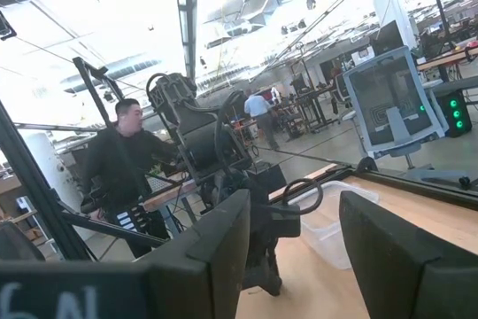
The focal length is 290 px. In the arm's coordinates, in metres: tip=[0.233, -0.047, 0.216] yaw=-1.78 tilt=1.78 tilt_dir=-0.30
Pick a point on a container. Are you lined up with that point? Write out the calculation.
Container: pixel (321, 233)
Going straight down, the gripper lands: below the picture
Gap right in the picture ≈ 0.007 m
Gap up in the picture ≈ 0.301 m
Picture right, in the arm's axes = (cos(yaw), sin(yaw)) = (cos(-1.78), sin(-1.78)) = (-0.208, -0.978)
Picture up, in the arm's axes = (-sin(yaw), cos(yaw)) = (0.978, -0.208)
Move = gap right × picture right + gap up × picture up = 0.007 × (-0.208, -0.978) + 0.301 × (0.978, -0.208) = (0.293, -0.069) m
Goal = tip + move = (0.233, -0.047) + (0.293, -0.069) = (0.526, -0.116) m
Distance to move = √(0.293² + (-0.069)²) = 0.301 m
Lined up (within 0.02 m)? 0.301 ≥ 0.02, so no
